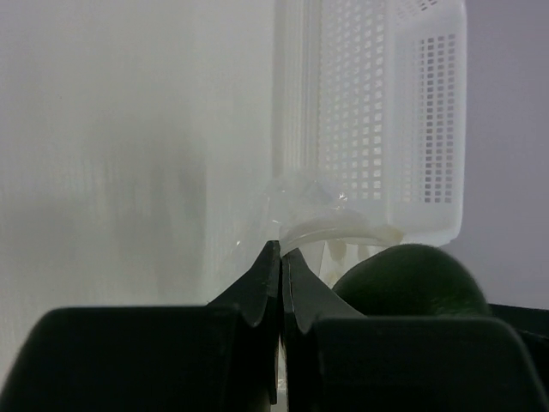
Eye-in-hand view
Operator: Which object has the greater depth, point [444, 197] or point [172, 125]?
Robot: Point [444, 197].
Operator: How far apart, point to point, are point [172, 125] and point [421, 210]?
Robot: About 390 millimetres.
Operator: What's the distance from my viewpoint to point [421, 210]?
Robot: About 499 millimetres.
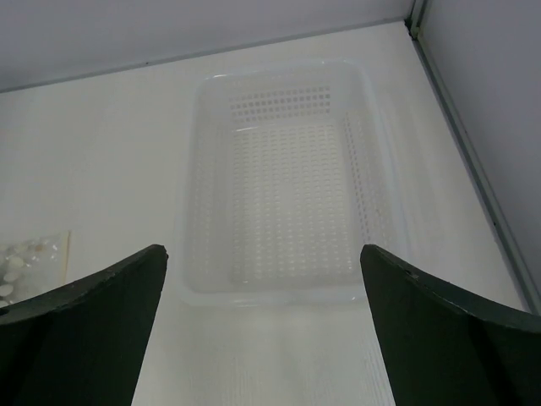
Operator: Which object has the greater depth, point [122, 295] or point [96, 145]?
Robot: Point [96, 145].
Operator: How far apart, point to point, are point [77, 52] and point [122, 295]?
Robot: About 739 millimetres.
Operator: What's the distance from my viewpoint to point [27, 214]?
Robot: About 564 millimetres.
